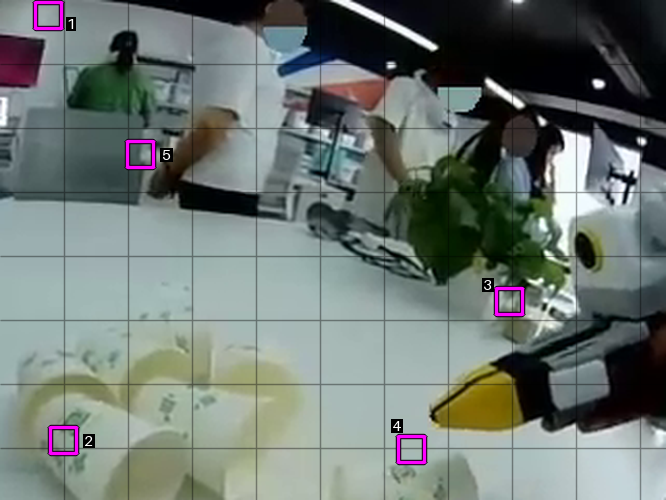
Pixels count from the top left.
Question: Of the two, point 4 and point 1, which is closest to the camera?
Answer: point 4

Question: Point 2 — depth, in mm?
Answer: 194 millimetres

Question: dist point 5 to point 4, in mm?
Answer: 1465 millimetres

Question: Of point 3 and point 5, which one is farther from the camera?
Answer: point 5

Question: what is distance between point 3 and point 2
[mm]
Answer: 878 millimetres

